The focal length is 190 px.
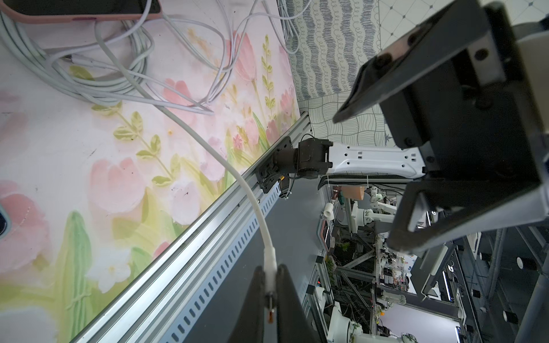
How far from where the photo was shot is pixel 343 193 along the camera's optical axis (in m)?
1.022

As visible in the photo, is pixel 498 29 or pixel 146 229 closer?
pixel 498 29

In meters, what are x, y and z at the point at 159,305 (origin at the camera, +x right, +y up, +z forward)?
(-0.157, -0.183, 0.271)

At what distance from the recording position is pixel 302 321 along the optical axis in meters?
0.062

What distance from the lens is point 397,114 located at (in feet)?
0.487

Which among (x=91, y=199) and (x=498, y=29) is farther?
(x=91, y=199)

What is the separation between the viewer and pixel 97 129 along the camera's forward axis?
0.711 ft

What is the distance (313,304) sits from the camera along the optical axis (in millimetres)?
720

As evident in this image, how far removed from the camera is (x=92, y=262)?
21.1cm

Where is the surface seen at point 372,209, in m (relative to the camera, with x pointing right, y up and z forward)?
(0.683, -0.265, 1.293)

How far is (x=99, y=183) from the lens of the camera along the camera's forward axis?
0.217m

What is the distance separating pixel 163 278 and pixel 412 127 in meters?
0.343

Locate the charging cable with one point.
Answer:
(238, 177)

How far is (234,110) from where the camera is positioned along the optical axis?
407 millimetres

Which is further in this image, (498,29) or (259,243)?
(259,243)

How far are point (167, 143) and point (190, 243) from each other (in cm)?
15.5

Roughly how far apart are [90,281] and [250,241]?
27.9 cm

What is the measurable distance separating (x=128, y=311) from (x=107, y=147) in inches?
7.53
